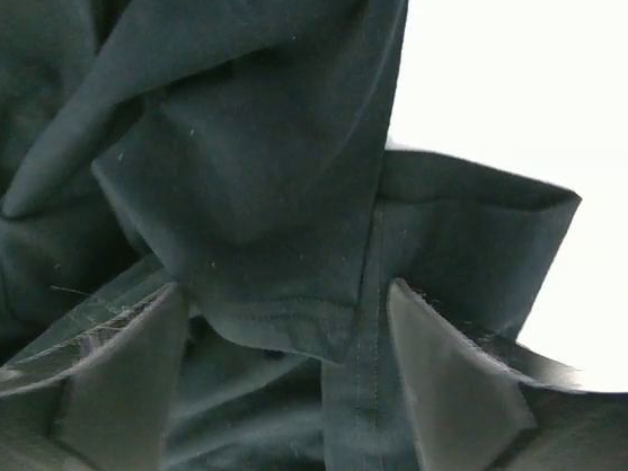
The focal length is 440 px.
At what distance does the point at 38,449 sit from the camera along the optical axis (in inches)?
2.31

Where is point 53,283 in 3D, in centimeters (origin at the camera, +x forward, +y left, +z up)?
(15.9, 9.7, -1.8)

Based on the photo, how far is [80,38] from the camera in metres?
0.128

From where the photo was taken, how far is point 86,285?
0.162 meters

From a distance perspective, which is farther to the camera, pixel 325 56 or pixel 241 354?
pixel 241 354

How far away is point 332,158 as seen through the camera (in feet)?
0.421

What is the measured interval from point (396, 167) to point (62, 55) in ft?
0.360

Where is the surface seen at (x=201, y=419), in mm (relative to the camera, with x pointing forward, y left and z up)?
(187, 48, -79)

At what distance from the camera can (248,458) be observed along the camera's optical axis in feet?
0.680

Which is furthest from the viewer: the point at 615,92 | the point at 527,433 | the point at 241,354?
the point at 241,354

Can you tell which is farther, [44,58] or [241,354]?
[241,354]

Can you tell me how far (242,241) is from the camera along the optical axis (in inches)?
5.44

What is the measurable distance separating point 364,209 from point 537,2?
69mm

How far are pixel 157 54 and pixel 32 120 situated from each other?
6.2 centimetres

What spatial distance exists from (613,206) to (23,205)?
0.184 m

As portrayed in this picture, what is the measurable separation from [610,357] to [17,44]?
8.47 inches

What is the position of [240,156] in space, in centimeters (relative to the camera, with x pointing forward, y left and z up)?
(12.7, 2.1, 2.3)

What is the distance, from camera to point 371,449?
169 mm

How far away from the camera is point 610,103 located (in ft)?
0.374

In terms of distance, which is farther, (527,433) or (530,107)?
(530,107)

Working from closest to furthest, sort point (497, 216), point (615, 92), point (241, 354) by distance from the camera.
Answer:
point (615, 92), point (497, 216), point (241, 354)

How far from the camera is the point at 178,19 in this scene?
0.368 ft
